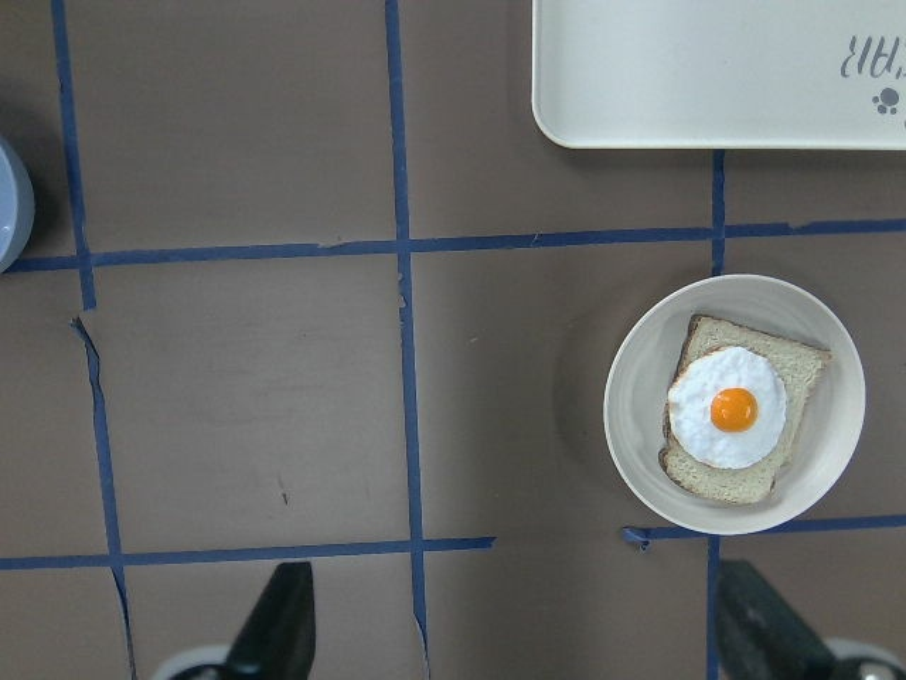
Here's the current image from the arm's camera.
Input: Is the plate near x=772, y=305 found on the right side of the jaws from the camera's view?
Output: yes
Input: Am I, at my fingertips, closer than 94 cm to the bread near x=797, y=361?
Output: yes
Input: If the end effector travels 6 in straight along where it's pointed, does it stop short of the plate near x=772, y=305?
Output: yes
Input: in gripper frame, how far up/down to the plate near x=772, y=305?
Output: 5.0 cm up
